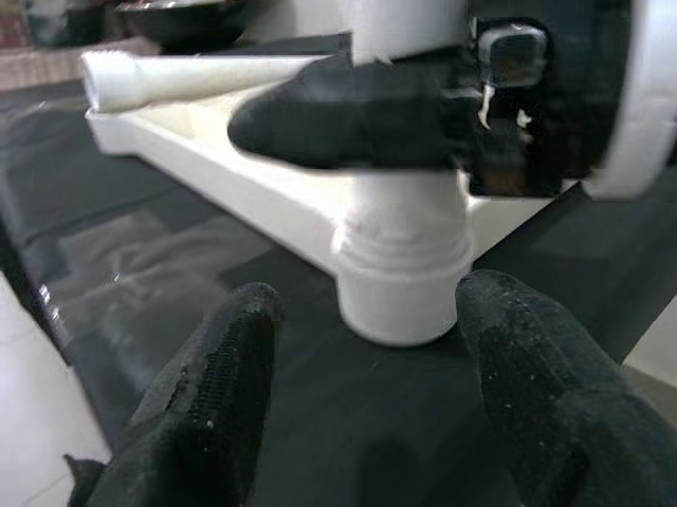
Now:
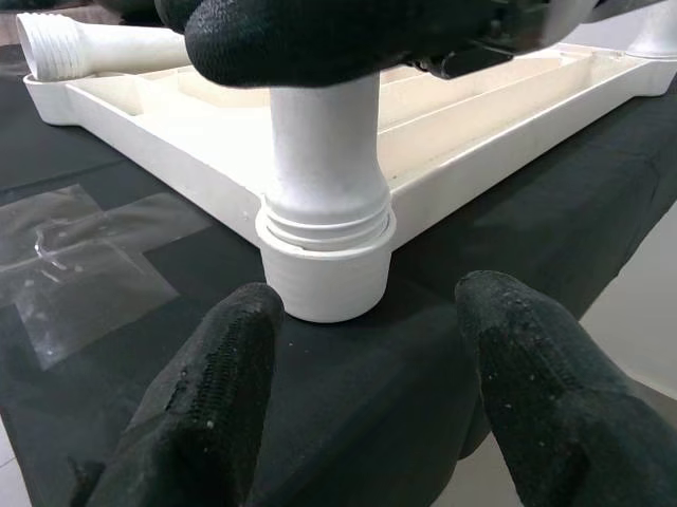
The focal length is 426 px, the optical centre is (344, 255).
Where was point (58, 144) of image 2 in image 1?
[121, 172]
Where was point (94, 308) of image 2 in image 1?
[176, 332]
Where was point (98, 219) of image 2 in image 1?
[168, 243]
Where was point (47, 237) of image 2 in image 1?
[123, 261]
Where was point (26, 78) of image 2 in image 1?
[89, 112]
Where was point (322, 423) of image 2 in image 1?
[412, 444]
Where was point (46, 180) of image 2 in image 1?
[114, 207]
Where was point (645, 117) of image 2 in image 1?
out of view
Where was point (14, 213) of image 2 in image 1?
[90, 241]
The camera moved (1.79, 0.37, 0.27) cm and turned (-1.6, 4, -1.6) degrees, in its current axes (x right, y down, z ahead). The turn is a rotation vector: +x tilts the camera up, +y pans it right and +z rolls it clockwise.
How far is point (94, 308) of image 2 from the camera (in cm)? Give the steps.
Match in image 1: (176, 332)
Lens distortion: small
With the camera's turn undone = (176, 332) rotated by (1.6, -4, 1.6) degrees = (139, 317)
Disparity in x = 139 − 94 = 45 px
Pixels from centre = 139 − 344 = -205 px
Depth = (focal length × move right − pixels from centre × move ahead) / disparity = (426 × 1.79 − (-205) × 0.27) / 45 = (762.54 − (-55.35)) / 45 = 817.89 / 45 = 18.2 cm
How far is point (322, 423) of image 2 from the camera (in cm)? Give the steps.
Match in image 1: (412, 444)
Lens distortion: small
With the camera's turn undone = (412, 444) rotated by (1.6, -4, 1.6) degrees = (376, 430)
Disparity in x = 376 − 322 = 54 px
Pixels from centre = 376 − 344 = 32 px
Depth = (focal length × move right − pixels from centre × move ahead) / disparity = (426 × 1.79 − 32 × 0.27) / 54 = (762.54 − 8.64) / 54 = 753.9 / 54 = 14.0 cm
